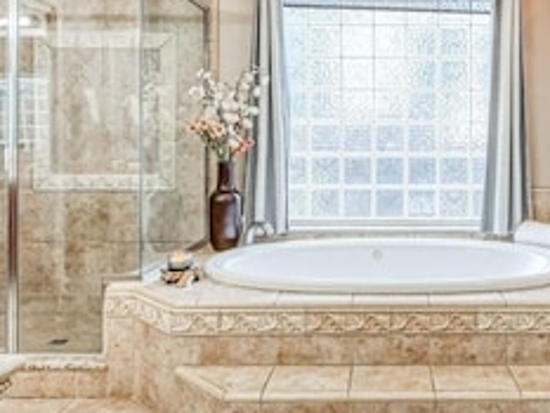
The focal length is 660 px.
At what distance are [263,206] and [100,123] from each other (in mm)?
946

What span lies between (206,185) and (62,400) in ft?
4.16

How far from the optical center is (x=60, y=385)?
3246 mm

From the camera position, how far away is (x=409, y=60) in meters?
3.64

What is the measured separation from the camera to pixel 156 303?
292 centimetres

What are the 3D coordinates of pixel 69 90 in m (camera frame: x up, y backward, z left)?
(0.64, -3.82, 1.04)

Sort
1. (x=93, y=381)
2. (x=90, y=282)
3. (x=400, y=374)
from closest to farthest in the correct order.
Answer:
1. (x=400, y=374)
2. (x=93, y=381)
3. (x=90, y=282)

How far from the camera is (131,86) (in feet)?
11.9

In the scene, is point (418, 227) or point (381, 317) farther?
point (418, 227)

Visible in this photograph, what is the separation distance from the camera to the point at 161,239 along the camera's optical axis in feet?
12.0

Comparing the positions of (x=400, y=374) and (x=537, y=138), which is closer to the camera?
(x=400, y=374)

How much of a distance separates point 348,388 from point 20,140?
2092 millimetres

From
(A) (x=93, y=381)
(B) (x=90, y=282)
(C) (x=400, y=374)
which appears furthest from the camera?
(B) (x=90, y=282)

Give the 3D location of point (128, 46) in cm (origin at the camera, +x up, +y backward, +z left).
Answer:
(85, -364, 72)

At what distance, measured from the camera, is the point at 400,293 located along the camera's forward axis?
2.61m

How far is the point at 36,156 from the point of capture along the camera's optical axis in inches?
150

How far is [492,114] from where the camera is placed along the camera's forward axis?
3451mm

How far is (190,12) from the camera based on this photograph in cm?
378

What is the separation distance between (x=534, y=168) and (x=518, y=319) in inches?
51.7

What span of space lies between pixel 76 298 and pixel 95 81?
1132mm

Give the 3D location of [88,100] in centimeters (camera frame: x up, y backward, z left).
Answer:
(59, -380, 94)

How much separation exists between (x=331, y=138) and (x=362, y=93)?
32 cm
